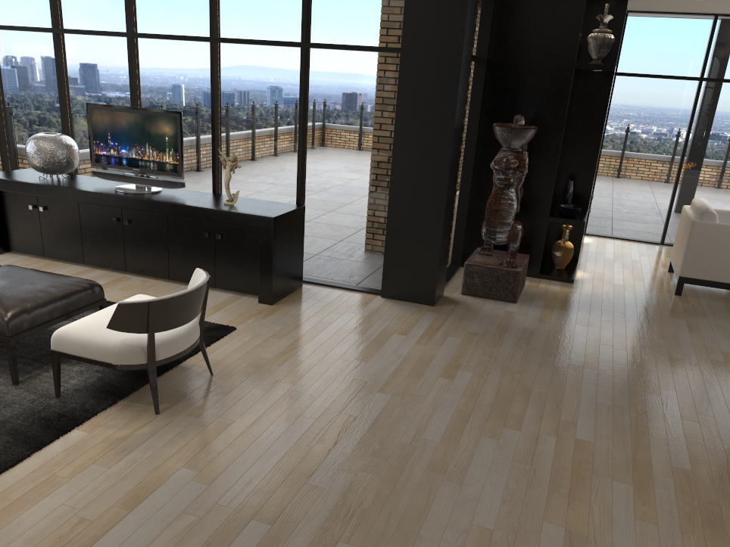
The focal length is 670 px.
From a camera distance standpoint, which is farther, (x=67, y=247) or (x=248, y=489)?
(x=67, y=247)

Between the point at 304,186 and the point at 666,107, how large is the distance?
5.09 metres

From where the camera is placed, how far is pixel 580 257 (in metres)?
7.90

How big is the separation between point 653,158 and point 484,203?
3134 millimetres

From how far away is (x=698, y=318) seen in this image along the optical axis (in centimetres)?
599

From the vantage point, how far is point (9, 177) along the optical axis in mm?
6263

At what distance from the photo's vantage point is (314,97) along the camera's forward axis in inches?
230

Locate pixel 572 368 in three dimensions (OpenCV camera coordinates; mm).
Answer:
(1470, 672, 4719)

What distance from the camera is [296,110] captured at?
591 centimetres

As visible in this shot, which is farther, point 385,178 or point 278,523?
point 385,178

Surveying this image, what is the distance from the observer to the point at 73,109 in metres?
6.68

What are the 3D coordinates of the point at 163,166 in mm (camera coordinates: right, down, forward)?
(-1760, -925, 5929)

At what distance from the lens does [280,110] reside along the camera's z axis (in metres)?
5.97

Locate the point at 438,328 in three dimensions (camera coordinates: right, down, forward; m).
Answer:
(0.59, 0.44, 5.30)

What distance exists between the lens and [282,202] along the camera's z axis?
598 cm

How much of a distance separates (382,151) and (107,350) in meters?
3.02

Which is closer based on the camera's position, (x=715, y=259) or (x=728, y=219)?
(x=715, y=259)

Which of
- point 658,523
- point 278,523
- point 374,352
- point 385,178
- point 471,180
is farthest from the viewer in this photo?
point 471,180

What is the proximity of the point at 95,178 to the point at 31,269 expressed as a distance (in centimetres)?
217

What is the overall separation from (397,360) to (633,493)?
1844 mm

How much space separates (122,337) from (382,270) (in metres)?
2.79

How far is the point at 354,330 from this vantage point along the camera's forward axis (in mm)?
5145

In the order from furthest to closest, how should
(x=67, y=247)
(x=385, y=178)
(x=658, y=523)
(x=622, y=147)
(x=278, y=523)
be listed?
(x=622, y=147) → (x=67, y=247) → (x=385, y=178) → (x=658, y=523) → (x=278, y=523)
